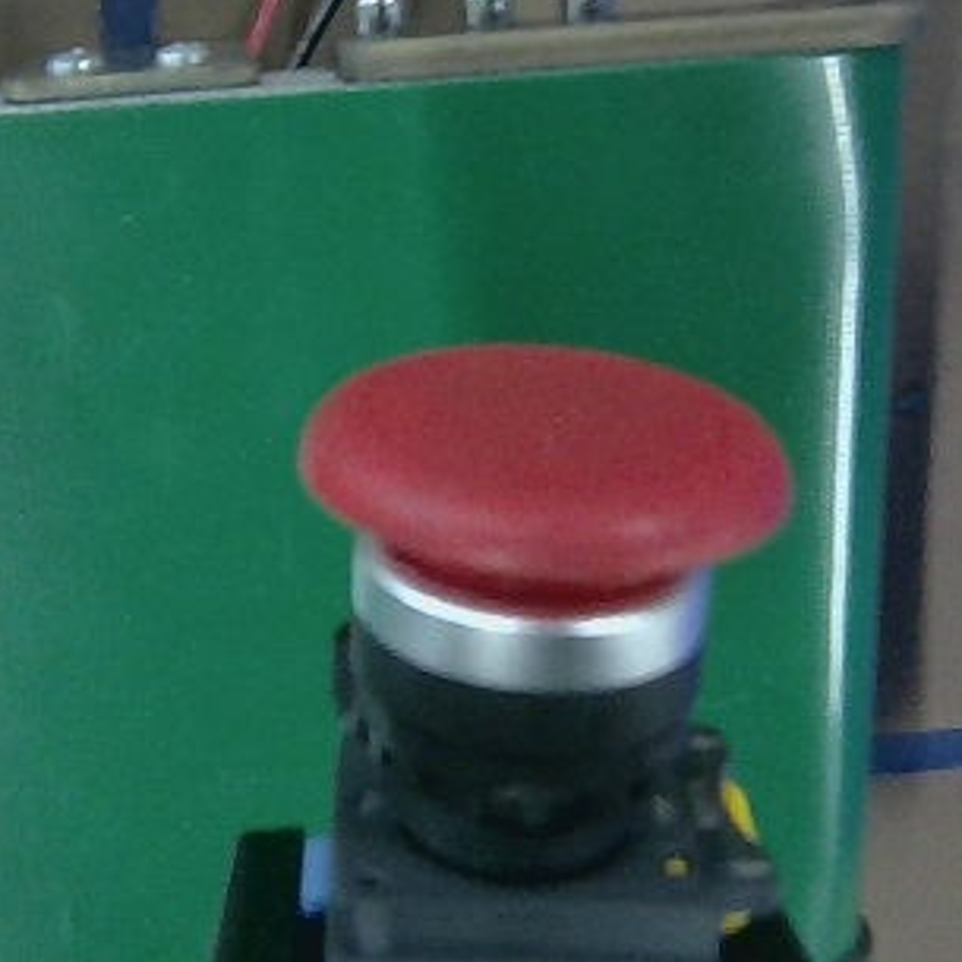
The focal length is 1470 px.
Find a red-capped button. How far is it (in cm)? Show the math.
Pixel: (522, 474)
Opposite edges: (304, 476), (790, 476)
Size in pixels = 790 - 304 = 486 px
Actual size ≈ 4.7 cm
Depth = focal length × actual size / size in pixels = 1470 × 4.7 / 486 = 14.2 cm
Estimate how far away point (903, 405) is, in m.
0.29
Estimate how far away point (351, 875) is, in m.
0.13
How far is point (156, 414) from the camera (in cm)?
20.4
